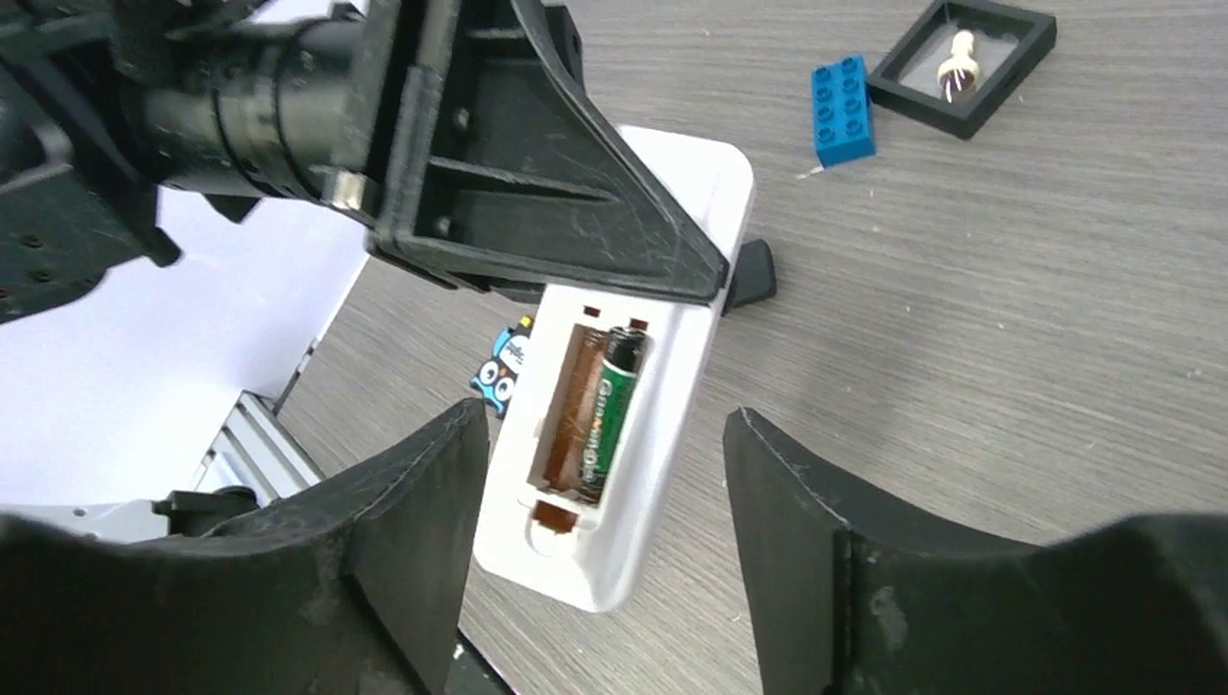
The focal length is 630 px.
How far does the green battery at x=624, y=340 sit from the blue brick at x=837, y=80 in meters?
0.306 m

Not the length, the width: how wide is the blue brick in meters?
0.032 m

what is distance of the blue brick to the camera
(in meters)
0.385 m

